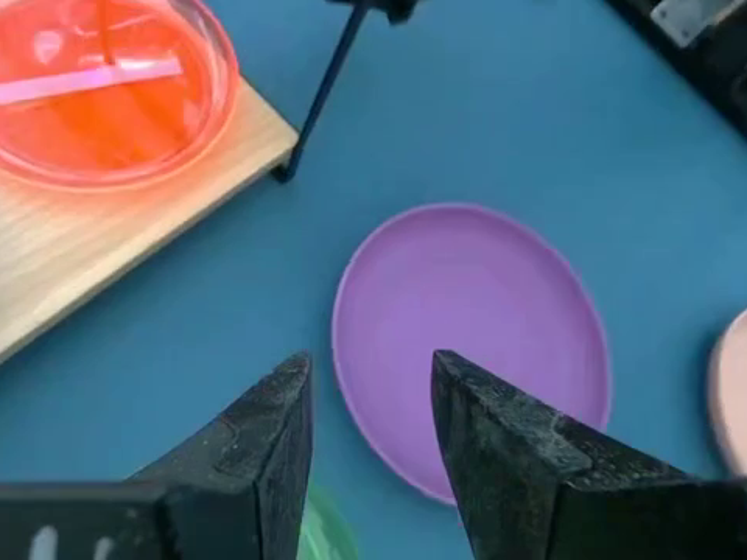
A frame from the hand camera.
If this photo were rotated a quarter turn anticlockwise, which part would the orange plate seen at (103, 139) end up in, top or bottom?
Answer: bottom
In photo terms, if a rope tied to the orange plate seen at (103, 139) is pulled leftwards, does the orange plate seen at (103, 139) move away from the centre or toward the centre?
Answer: away from the centre
